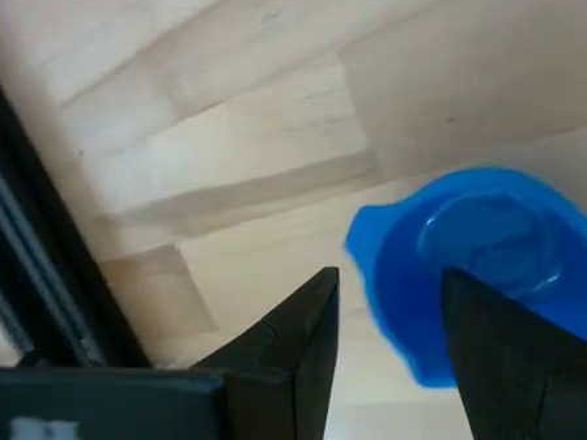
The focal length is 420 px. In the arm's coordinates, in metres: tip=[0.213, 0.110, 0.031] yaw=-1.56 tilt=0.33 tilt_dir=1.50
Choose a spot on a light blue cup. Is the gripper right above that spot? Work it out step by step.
Light blue cup: pixel (489, 223)
Spot straight below the gripper: (399, 262)
Gap right in the picture ≈ 0.023 m
Gap up in the picture ≈ 0.008 m
Picture right, in the arm's axes = (cos(yaw), sin(yaw)) = (cos(-1.56), sin(-1.56)) = (0.011, -1.000)
Picture up, in the arm's axes = (-sin(yaw), cos(yaw)) = (1.000, 0.011)
Move = gap right · picture right + gap up · picture up = 0.023 · (0.011, -1.000) + 0.008 · (1.000, 0.011) = (0.008, -0.023) m
Goal = tip + move = (0.213, 0.110) + (0.008, -0.023) = (0.221, 0.087) m
Distance to move = √(0.008² + (-0.023)²) = 0.024 m
Lined up (within 0.02 m)? 0.024 ≥ 0.02, so no
